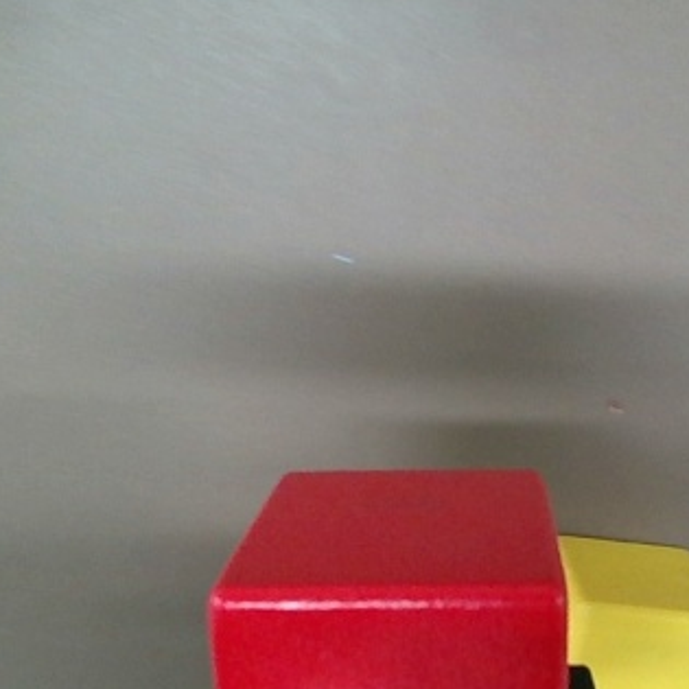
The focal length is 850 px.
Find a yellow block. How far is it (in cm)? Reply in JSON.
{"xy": [657, 628], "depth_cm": 23.2}
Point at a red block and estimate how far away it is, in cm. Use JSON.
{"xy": [390, 606], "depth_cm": 12.1}
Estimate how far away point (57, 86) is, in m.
0.232
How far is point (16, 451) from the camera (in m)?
0.257
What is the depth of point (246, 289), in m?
0.250
